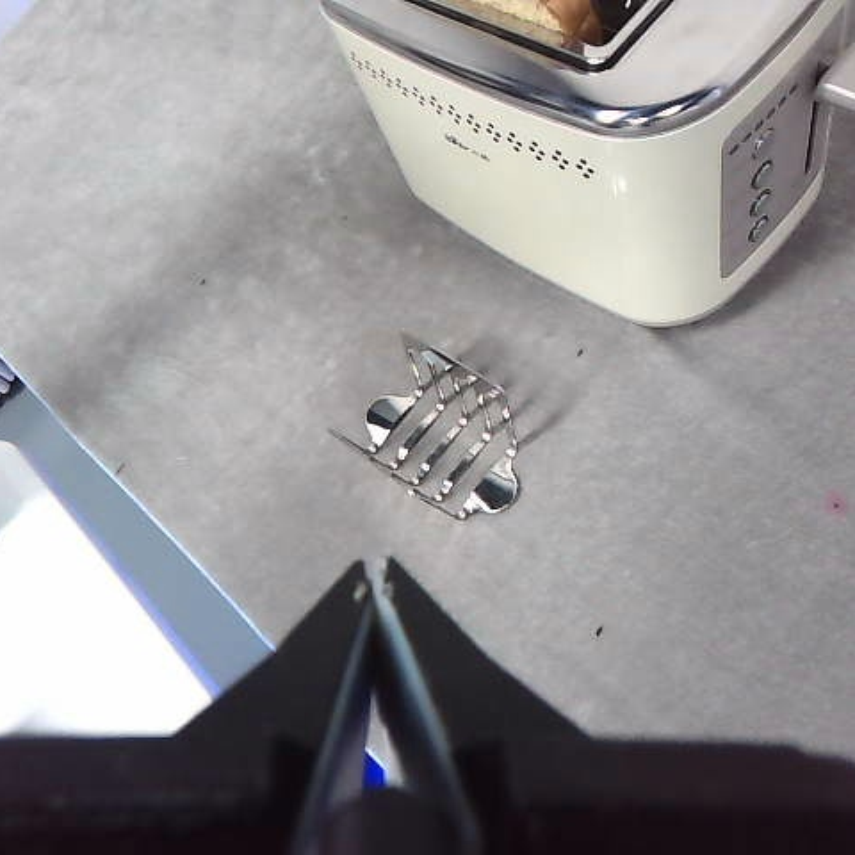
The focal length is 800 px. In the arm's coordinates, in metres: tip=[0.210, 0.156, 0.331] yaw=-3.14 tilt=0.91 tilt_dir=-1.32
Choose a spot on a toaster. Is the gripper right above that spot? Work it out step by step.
Toaster: pixel (640, 159)
Spot straight below the gripper: (569, 790)
Offset right in the image ≈ 0.067 m
Offset up in the image ≈ 0.224 m
Image right, in the arm's axes = (cos(yaw), sin(yaw)) = (cos(-3.14), sin(-3.14)) = (-1.000, -0.002)
Image up, in the arm's axes = (-sin(yaw), cos(yaw)) = (0.002, -1.000)
Move = offset right · image right + offset up · image up = 0.067 · (-1.000, -0.002) + 0.224 · (0.002, -1.000) = (-0.067, -0.224) m
New position = tip + move = (0.210, 0.156) + (-0.067, -0.224) = (0.143, -0.068) m
Distance to move = √((-0.067)² + (-0.224)²) = 0.234 m
Lined up (within 0.02 m)? 0.234 ≥ 0.02, so no
